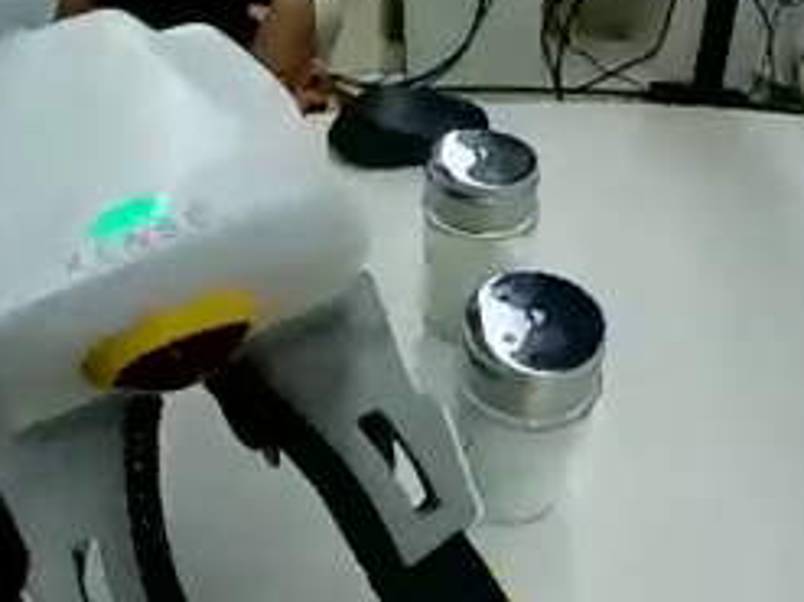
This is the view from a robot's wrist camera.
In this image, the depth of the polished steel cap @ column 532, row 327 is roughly 19.5 cm.
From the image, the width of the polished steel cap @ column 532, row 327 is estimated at 4.1 cm.
